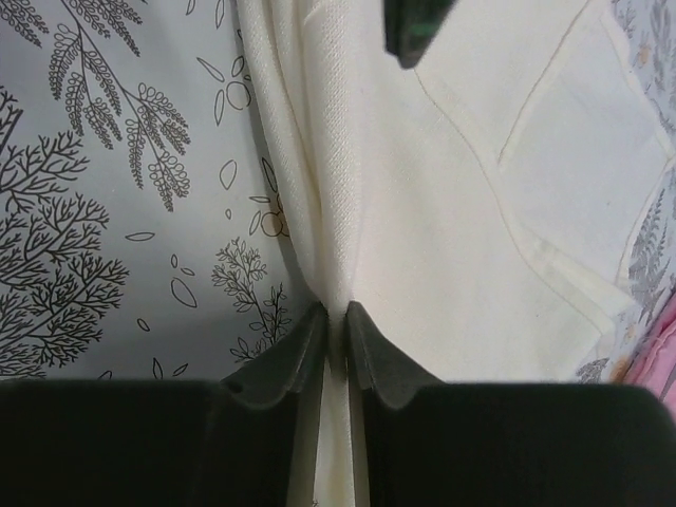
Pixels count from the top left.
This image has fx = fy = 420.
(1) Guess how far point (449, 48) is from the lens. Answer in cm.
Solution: ~16.8 centimetres
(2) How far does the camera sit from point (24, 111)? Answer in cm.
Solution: ~9.7 centimetres
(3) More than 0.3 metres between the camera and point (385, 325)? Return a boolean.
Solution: false
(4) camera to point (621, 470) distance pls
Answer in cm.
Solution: ~3.0 centimetres
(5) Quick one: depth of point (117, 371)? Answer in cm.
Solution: ~11.6 centimetres
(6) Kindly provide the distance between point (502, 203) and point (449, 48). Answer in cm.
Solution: ~7.8 centimetres
